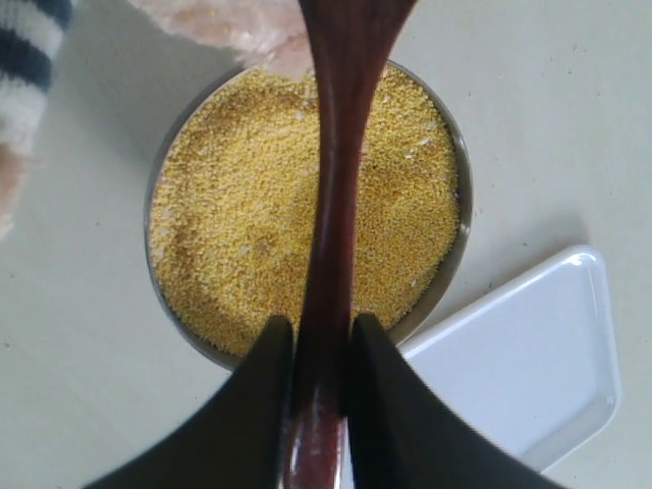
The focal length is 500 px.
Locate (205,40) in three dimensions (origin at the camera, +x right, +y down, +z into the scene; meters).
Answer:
(-0.057, -0.089, 0.244)

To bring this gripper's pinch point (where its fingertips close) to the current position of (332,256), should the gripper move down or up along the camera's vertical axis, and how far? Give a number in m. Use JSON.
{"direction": "up", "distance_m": 0.025}

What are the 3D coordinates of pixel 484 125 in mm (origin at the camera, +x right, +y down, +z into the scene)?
(103, -62, 323)

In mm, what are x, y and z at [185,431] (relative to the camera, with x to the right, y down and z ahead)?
(-20, 30, 72)

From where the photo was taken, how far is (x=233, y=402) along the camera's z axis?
3.15 inches

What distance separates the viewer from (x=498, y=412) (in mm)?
405

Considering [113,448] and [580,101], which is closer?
[113,448]

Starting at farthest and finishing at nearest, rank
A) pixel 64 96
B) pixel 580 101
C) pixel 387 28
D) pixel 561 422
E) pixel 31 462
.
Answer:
1. pixel 561 422
2. pixel 580 101
3. pixel 31 462
4. pixel 64 96
5. pixel 387 28

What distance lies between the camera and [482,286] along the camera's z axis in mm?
361

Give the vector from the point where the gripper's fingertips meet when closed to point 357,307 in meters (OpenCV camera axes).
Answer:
(0.017, 0.010, 0.130)

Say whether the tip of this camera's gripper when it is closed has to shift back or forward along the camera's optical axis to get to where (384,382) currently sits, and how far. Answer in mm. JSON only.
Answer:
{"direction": "back", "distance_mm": 33}

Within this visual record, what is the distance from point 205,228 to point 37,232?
93mm

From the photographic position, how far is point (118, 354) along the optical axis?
0.891 ft

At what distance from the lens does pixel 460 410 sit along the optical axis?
387mm

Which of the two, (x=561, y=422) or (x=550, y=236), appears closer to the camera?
(x=550, y=236)

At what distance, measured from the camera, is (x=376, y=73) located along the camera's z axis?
0.10 metres

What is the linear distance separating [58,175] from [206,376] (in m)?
0.14

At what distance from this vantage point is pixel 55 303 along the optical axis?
0.827 ft

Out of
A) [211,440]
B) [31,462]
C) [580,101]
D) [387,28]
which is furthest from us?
[580,101]

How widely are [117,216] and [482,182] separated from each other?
0.23m

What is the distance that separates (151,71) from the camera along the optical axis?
0.785 feet

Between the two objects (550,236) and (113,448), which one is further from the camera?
(550,236)

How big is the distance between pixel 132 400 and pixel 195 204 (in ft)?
0.47

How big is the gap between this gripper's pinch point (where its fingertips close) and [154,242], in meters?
0.11

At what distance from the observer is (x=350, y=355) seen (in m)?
0.10

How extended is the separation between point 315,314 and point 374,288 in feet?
0.49
